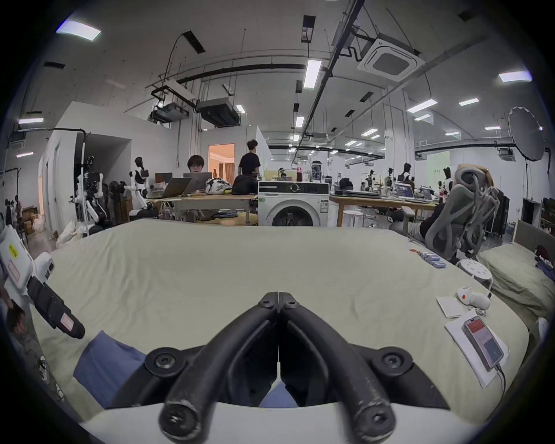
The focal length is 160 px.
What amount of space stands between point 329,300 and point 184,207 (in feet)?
5.060

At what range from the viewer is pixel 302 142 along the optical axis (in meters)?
7.785

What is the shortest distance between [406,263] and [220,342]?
2.240 ft

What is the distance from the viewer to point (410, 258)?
52.5cm

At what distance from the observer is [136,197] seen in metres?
2.792

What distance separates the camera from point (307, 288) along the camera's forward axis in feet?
1.302

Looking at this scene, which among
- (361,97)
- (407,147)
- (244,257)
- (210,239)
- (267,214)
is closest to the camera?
(244,257)

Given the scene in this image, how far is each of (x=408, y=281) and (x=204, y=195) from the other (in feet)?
4.716

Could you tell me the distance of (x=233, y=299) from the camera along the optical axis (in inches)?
13.71

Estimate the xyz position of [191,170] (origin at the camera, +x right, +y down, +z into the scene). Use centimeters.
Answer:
(-104.0, -62.6, 174.9)

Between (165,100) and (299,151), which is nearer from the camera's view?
(165,100)

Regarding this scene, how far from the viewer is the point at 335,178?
750.9cm

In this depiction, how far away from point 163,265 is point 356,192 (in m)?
1.460

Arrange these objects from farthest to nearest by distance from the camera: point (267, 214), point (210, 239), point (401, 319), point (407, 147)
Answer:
point (407, 147)
point (267, 214)
point (210, 239)
point (401, 319)

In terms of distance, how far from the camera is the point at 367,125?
20.488 ft

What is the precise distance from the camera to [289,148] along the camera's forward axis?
7.683 meters

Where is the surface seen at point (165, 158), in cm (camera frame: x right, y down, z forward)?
(-391.2, -222.2, 462.6)

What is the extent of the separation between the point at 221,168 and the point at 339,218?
236.03 inches

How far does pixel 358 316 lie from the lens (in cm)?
28.4

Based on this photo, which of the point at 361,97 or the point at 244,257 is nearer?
the point at 244,257

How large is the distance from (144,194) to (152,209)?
40.9 centimetres

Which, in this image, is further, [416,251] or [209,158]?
[209,158]

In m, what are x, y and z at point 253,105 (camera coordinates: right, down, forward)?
(-1.204, -5.773, 6.769)
